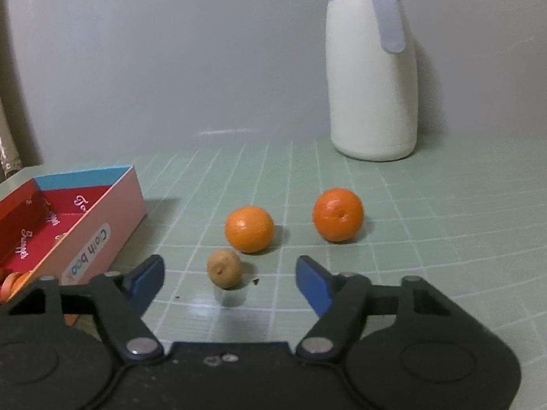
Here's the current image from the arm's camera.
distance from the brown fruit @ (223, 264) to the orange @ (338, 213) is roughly 3.7 inches
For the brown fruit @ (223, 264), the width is 0.9 inches.
